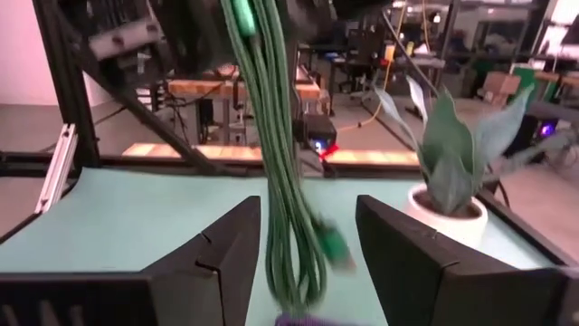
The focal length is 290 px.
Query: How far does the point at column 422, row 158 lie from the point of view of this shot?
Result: It's about 34.2 cm away.
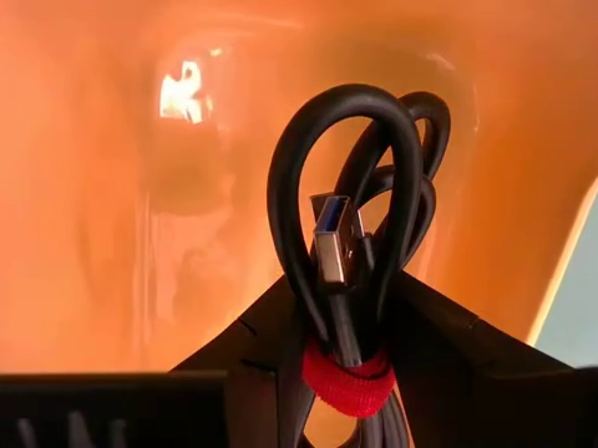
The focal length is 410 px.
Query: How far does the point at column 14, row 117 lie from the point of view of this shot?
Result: It's about 13.1 cm away.
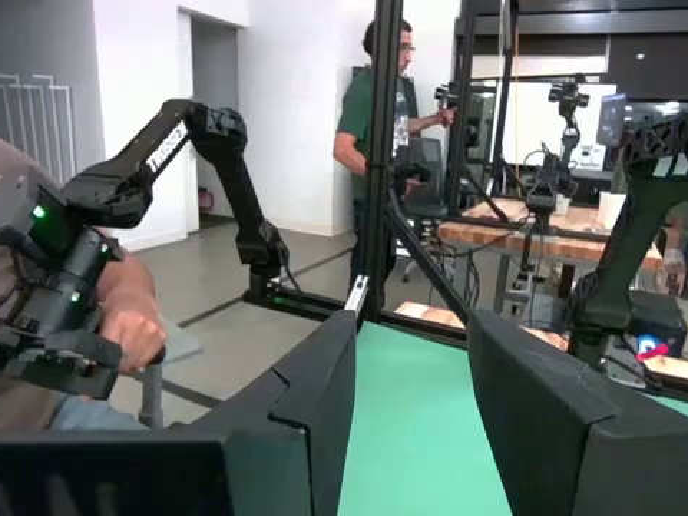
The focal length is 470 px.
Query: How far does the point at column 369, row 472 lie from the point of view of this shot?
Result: It's about 57.3 cm away.
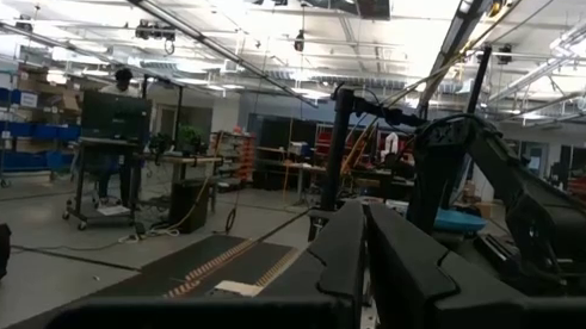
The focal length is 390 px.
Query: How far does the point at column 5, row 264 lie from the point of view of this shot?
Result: It's about 283.9 cm away.
